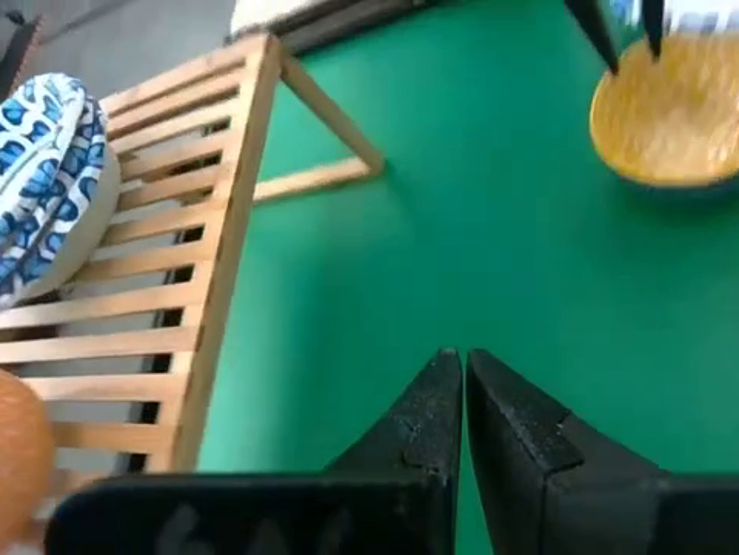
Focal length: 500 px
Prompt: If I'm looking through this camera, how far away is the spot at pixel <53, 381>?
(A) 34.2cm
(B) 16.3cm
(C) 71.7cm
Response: A

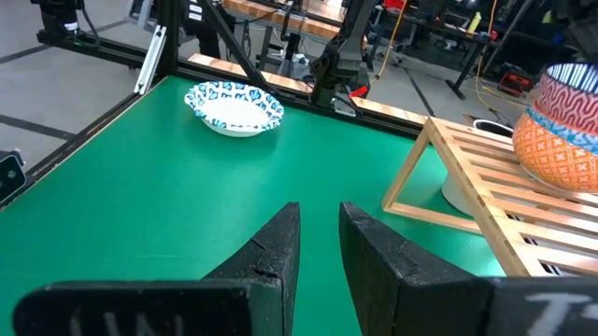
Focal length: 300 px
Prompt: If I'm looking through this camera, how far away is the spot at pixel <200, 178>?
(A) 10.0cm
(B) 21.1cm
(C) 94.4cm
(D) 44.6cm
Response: D

